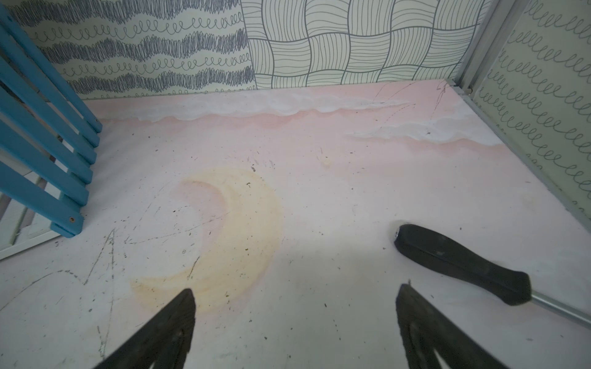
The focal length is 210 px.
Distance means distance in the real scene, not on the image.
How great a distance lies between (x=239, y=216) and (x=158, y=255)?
0.079 m

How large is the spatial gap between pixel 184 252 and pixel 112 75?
0.406 metres

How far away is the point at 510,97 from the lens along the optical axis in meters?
0.320

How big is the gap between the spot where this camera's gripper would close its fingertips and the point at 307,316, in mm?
73

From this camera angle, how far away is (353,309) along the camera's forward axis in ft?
0.504

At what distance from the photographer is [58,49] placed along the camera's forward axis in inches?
14.40

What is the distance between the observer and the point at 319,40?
1.152 ft

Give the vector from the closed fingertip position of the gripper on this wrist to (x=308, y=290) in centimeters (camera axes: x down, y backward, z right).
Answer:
(3.1, -6.9, 1.2)

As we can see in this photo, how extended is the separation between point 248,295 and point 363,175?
6.42 inches

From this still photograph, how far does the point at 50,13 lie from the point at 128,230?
1.277 ft

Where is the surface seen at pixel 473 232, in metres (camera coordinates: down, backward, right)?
(0.044, -0.185, 0.162)

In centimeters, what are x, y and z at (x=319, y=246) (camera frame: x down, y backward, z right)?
(5.5, -18.7, 2.4)

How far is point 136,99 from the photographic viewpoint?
380 mm

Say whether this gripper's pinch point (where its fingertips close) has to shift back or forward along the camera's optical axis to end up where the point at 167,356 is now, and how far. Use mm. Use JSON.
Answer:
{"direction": "back", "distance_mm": 17}

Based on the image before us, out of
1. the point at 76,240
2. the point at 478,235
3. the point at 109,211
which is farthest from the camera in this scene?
the point at 109,211

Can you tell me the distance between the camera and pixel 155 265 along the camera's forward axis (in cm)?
18.5

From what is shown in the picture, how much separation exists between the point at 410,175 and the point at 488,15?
302 mm

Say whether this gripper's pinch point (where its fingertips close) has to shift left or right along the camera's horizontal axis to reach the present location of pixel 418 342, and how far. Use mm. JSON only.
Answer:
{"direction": "right", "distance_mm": 50}

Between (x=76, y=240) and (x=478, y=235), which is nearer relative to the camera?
(x=478, y=235)

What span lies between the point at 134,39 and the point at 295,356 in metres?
0.482

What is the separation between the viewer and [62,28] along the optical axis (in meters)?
0.344

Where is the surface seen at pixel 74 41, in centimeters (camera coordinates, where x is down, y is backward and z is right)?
(-22.4, -35.7, -37.9)

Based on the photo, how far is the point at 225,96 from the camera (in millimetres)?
369

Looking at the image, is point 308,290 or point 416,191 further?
point 416,191

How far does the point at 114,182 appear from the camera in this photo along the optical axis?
0.833 feet

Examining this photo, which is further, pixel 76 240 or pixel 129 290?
pixel 76 240

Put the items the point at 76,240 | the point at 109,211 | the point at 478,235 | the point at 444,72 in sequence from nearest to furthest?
the point at 478,235 < the point at 76,240 < the point at 109,211 < the point at 444,72
